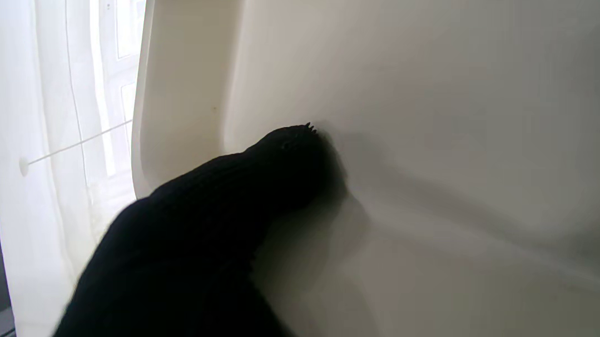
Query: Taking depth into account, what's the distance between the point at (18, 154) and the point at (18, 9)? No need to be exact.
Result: 0.28 m
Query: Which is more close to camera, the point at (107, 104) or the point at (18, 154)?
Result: The point at (107, 104)
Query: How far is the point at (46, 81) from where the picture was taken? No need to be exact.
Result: 0.52 m
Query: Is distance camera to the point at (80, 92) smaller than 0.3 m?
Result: No
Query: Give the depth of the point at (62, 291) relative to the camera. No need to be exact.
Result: 0.51 m
